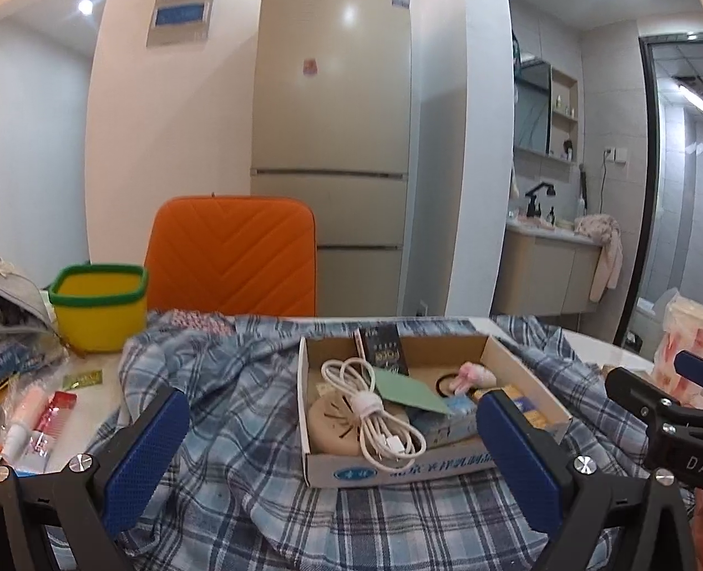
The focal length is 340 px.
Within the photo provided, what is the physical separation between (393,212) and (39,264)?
2979 millimetres

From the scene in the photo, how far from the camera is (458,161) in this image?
124.8cm

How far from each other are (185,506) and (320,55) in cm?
115.5

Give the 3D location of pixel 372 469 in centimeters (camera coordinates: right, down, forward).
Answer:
(1.7, 13.3, 22.1)

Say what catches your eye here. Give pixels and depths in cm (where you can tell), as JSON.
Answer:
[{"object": "orange chair", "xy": [232, 260], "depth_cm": 60.2}, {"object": "white cable", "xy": [377, 410]}, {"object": "shallow cardboard box", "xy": [509, 369], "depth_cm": 36.0}, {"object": "blue plaid shirt", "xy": [243, 482], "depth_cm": 20.3}]

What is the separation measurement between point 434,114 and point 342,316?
3.288ft

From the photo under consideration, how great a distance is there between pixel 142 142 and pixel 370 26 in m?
1.123

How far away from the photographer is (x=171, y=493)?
179 millimetres

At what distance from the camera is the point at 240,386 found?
1.061 feet

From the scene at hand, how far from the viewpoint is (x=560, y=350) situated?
43.7cm

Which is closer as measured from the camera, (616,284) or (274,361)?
(274,361)

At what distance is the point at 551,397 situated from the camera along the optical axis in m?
0.281

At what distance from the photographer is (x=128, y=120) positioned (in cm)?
122.3

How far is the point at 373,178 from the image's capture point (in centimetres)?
108.0

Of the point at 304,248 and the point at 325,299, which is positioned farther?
the point at 325,299

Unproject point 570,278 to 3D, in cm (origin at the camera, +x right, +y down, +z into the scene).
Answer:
(112.3, -4.2, 148.6)

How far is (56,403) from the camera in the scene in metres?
0.240
